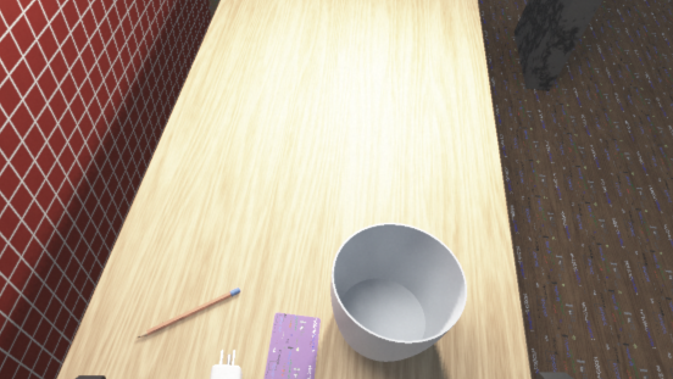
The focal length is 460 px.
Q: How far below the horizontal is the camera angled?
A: about 50 degrees
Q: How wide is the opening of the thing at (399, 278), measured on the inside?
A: about 5.2 inches
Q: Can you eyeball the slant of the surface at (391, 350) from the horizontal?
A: about 85 degrees
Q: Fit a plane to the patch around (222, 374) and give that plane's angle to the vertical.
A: about 90 degrees
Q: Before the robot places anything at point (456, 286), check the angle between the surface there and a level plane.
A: about 87 degrees
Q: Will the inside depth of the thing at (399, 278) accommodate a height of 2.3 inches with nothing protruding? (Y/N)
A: Y
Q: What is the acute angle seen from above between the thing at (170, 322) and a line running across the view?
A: about 32 degrees
